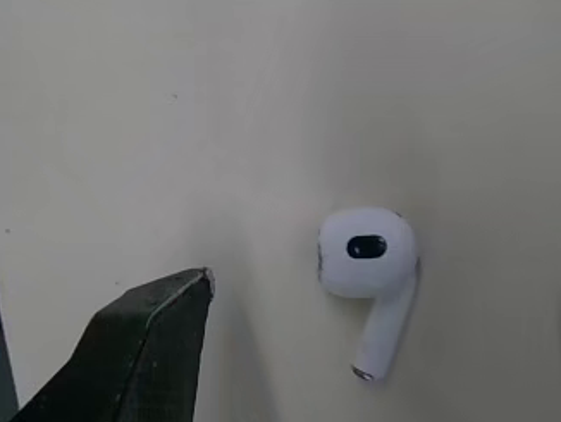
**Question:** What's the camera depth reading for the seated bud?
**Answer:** I don't see the seated bud anywhere in the frame.

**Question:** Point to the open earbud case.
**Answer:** I don't see any open earbud case in this image.

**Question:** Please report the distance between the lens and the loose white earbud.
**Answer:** 11.8 cm

